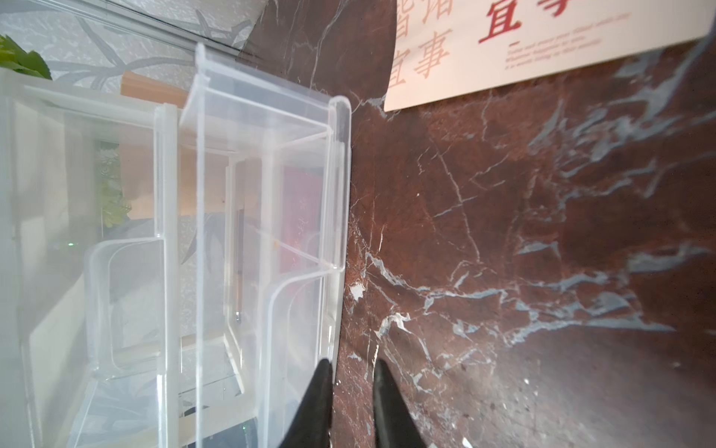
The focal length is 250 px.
| the beige postcard up/down offset (gripper frame) | up: 109 millimetres |
| the beige postcard distance to camera | 138 millimetres |
| left/right shift for the beige postcard | right: 64 millimetres |
